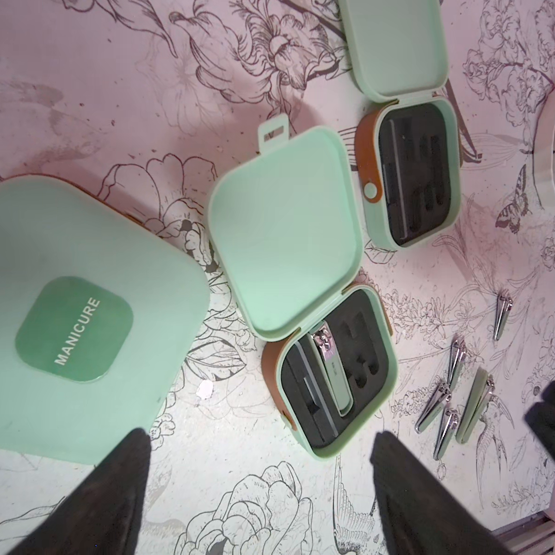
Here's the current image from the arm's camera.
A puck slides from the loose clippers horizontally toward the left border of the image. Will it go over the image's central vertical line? yes
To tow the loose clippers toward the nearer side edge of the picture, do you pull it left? no
